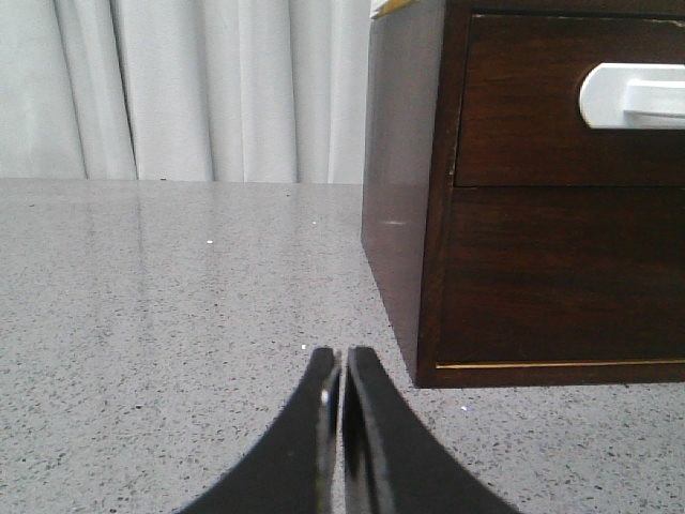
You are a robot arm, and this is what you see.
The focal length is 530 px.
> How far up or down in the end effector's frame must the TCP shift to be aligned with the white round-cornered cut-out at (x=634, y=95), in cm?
4.6 cm up
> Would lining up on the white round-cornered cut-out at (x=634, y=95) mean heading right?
Yep
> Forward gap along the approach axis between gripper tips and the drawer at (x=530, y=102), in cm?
About 16.2 cm
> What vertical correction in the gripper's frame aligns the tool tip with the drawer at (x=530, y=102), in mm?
43 mm up
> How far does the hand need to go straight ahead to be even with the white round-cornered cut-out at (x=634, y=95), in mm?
About 155 mm
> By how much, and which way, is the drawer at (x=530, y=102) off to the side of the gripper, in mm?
92 mm right
